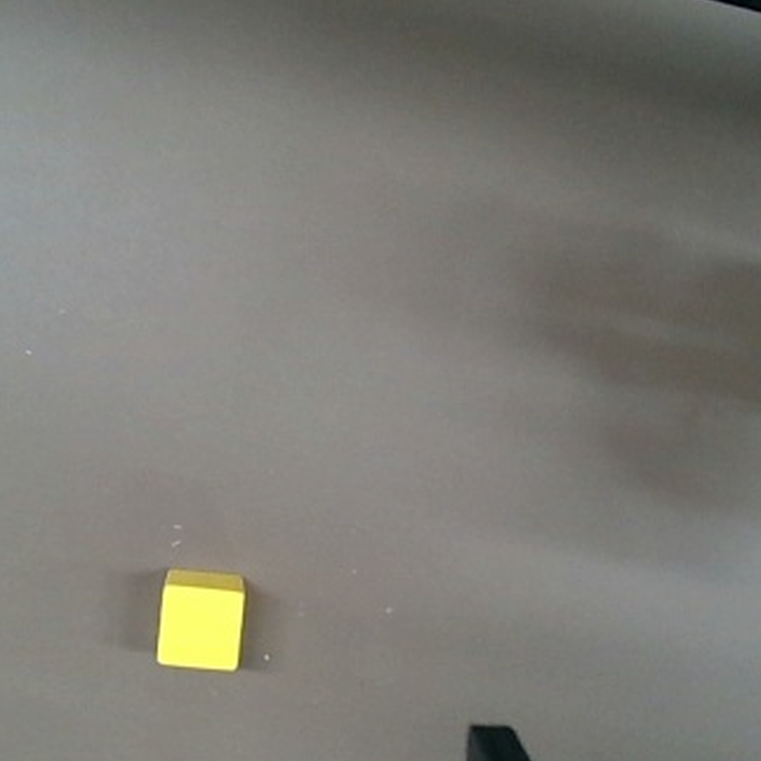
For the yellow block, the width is 4.9cm.
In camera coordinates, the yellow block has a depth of 55.3cm.
